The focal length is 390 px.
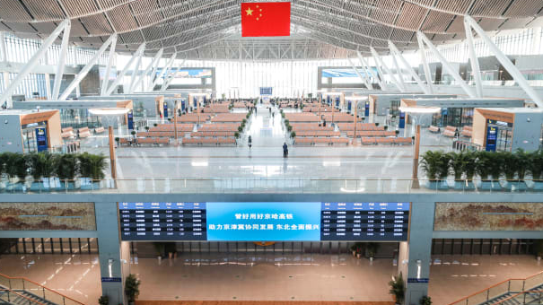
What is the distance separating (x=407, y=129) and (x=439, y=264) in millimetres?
16809

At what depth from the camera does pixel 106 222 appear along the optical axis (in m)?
12.0

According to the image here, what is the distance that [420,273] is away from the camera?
12.2 m

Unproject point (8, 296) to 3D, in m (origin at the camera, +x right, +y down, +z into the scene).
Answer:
(-7.77, 4.26, 11.49)

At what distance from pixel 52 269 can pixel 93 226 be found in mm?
5019

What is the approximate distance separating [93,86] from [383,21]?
1462 inches

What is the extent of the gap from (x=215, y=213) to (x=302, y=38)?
63.9 meters

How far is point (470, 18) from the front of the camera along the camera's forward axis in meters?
24.4

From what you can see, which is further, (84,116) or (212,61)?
(212,61)

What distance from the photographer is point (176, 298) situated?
13236mm

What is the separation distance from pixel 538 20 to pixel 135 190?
29.3 metres

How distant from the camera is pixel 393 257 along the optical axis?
1615cm

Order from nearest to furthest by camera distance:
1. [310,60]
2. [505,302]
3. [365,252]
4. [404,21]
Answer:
1. [505,302]
2. [365,252]
3. [404,21]
4. [310,60]

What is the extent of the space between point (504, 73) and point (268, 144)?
27106 mm

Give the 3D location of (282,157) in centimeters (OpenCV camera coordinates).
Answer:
(51, 23, 1836)

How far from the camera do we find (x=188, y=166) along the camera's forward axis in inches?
645

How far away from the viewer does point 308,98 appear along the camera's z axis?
3047 inches

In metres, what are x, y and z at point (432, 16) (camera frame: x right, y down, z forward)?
(11.73, -9.93, 28.44)

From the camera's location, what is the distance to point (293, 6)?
4302 centimetres

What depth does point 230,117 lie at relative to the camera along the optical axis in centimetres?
3699

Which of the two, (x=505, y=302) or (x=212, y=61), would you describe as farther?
(x=212, y=61)

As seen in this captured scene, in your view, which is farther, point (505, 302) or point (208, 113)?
point (208, 113)

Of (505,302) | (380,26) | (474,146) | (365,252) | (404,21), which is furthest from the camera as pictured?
(380,26)
